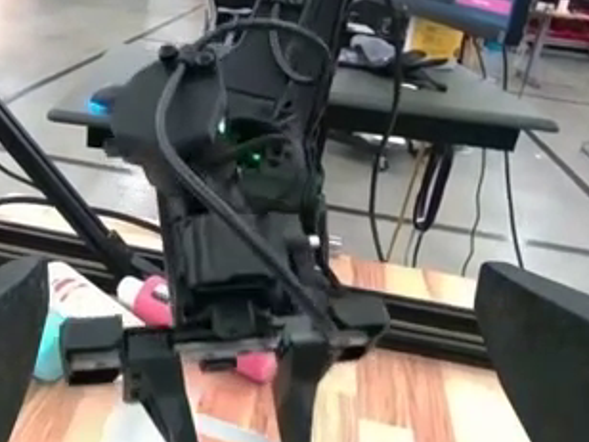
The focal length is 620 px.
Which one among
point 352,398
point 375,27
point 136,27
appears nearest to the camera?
point 352,398

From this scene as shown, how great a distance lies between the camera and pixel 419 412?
561 millimetres

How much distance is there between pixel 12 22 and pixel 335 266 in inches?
179.89

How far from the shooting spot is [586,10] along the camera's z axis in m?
5.430

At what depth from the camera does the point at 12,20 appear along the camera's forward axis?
444.6cm

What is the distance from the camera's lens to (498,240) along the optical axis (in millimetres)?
3044

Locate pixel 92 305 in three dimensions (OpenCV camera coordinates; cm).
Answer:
(-17.7, 7.4, 52.7)

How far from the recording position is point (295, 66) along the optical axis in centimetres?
42.5

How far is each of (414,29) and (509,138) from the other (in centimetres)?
30.2

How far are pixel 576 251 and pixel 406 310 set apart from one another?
270.9 cm

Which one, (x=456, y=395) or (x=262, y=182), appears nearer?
(x=262, y=182)

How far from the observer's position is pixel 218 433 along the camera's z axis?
0.491 metres

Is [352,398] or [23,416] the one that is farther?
[352,398]

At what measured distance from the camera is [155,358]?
313mm

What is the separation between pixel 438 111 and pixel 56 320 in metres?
0.692

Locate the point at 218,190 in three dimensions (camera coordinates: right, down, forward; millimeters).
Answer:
(-42, -17, 331)

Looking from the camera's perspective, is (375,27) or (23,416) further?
(375,27)

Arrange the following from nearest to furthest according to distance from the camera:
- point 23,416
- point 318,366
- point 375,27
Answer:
1. point 318,366
2. point 23,416
3. point 375,27

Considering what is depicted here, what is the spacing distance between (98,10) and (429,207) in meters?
4.244

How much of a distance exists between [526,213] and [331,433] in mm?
3172

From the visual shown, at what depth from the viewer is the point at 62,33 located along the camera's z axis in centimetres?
434.7

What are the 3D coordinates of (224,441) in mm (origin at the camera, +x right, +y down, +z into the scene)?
(-56, 168, 484)

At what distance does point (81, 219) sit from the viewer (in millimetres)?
593
